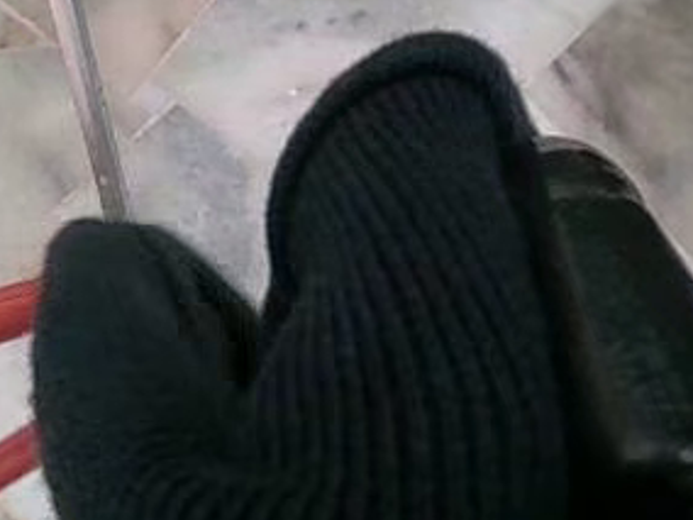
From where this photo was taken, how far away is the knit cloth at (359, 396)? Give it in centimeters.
5.9 cm

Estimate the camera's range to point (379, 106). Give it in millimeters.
69 mm

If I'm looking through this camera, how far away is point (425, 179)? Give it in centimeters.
6.6 cm

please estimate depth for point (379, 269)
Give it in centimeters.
6.2 cm

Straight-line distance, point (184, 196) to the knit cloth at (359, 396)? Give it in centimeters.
82.5 cm

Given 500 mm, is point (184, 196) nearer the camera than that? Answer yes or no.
no

